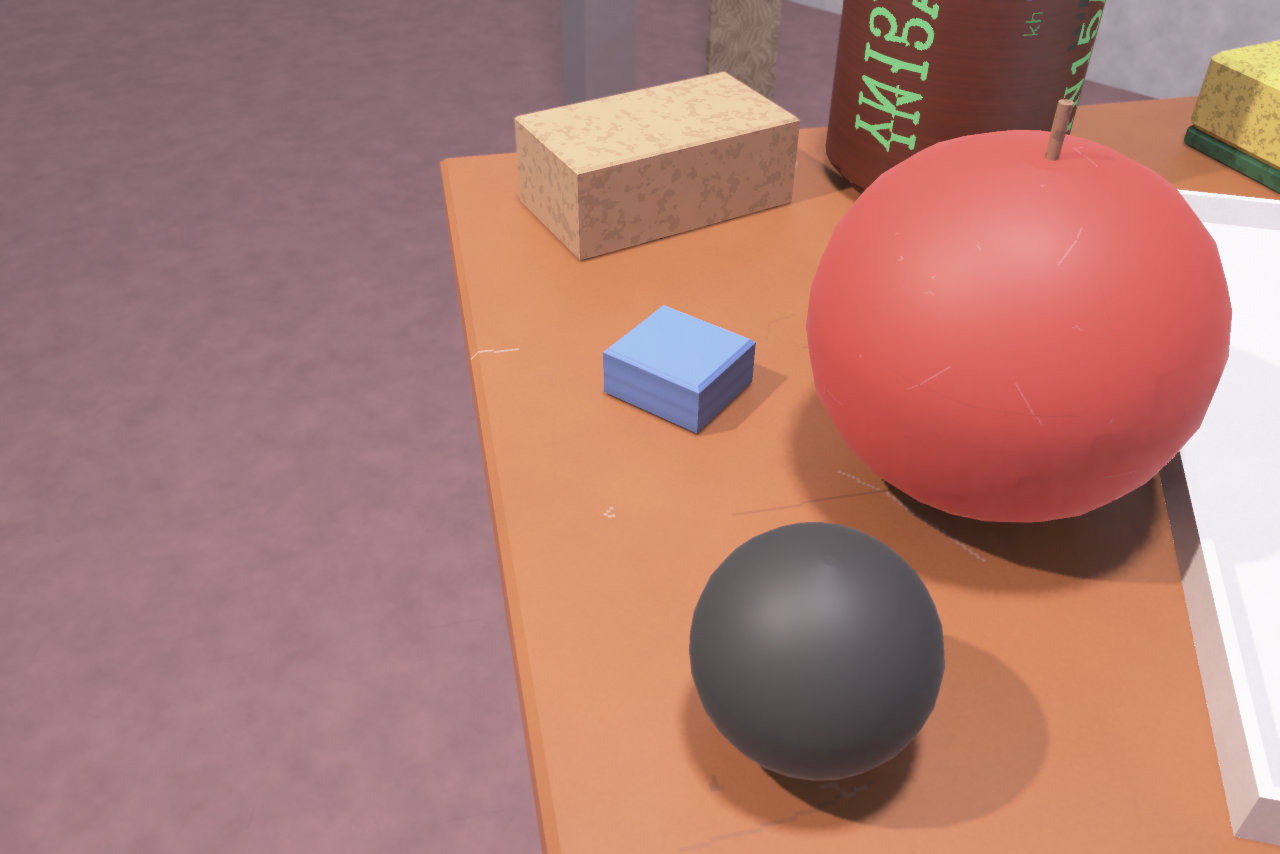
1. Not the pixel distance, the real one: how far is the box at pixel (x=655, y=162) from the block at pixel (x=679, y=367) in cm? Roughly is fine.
8
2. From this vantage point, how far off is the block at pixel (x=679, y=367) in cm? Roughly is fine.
24
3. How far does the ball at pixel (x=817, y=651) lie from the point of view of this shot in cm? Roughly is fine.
16
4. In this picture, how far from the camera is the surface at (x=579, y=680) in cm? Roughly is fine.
20
